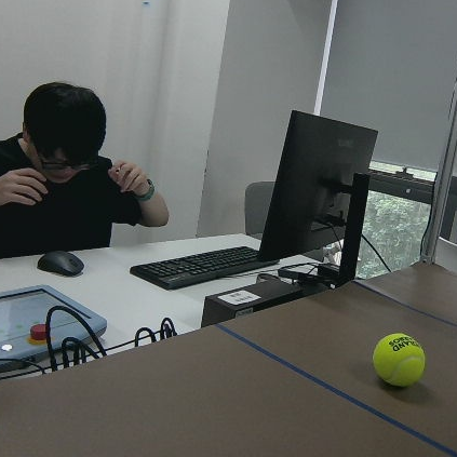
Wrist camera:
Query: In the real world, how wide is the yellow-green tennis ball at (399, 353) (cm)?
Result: 6.8 cm.
